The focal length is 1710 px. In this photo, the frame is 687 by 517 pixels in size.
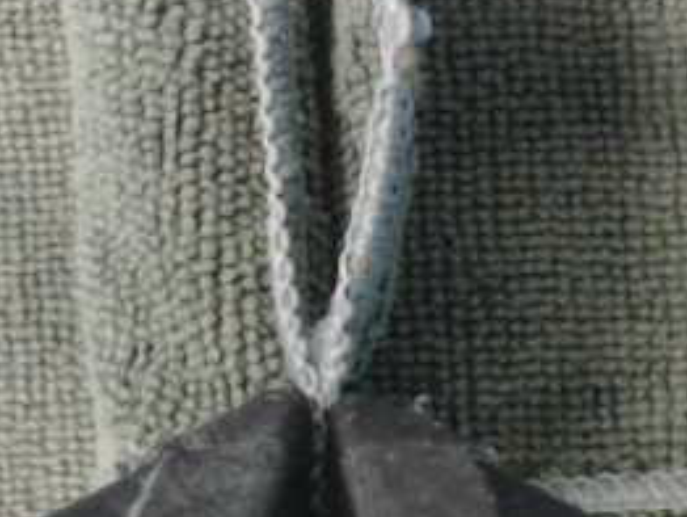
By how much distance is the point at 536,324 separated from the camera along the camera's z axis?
185mm

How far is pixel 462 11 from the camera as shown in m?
0.189

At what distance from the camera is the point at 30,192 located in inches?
7.52

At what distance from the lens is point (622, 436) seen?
0.184 m

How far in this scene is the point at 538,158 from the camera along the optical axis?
187 mm

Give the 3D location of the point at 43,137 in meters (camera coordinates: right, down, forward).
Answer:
(-0.034, -0.013, 0.192)

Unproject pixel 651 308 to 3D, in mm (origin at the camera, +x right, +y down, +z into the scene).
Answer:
(34, 5, 186)

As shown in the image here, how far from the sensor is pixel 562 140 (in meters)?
0.188

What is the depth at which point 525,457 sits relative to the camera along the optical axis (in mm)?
184

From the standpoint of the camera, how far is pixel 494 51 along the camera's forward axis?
188mm

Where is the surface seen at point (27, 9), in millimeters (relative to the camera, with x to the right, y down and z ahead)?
(-36, -28, 194)

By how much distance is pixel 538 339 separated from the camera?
0.185 metres
